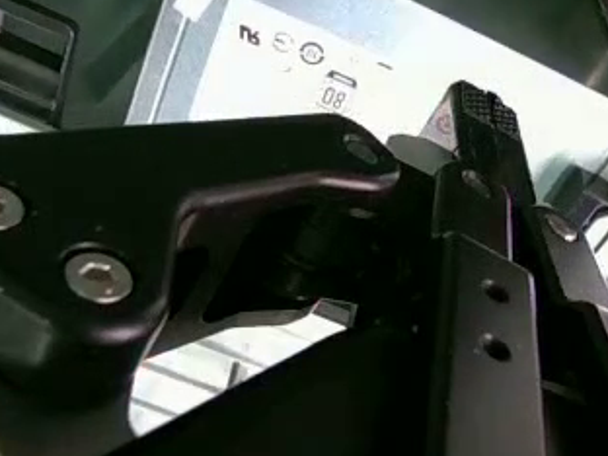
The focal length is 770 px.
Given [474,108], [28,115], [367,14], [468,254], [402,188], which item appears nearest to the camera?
[468,254]

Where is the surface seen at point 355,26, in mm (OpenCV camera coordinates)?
(14, -53, 201)

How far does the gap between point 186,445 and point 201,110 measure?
16.5cm

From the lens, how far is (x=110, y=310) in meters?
0.073

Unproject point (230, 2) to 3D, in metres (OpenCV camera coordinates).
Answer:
(-0.019, -0.059, 0.203)

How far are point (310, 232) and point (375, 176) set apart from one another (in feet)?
0.041

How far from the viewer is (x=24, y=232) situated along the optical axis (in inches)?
3.04

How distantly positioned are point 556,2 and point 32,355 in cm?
22.0

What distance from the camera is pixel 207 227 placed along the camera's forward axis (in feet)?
0.311

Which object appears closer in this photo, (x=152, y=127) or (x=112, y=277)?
(x=112, y=277)

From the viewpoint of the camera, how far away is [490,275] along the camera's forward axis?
0.309 feet

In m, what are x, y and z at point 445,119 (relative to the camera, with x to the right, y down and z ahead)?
(0.028, -0.022, 0.152)

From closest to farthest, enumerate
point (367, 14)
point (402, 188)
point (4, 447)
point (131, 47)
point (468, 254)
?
point (4, 447) → point (468, 254) → point (402, 188) → point (367, 14) → point (131, 47)

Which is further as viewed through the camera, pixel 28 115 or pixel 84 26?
pixel 84 26

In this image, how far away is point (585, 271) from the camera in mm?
113

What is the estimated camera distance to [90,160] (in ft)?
0.296

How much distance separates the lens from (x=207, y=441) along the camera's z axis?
7.1 centimetres

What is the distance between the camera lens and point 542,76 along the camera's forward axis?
19.8 centimetres

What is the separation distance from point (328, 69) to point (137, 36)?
0.138m

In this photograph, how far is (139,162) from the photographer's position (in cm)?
9.3

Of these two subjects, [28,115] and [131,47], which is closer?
[28,115]

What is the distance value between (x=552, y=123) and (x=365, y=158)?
0.368 ft
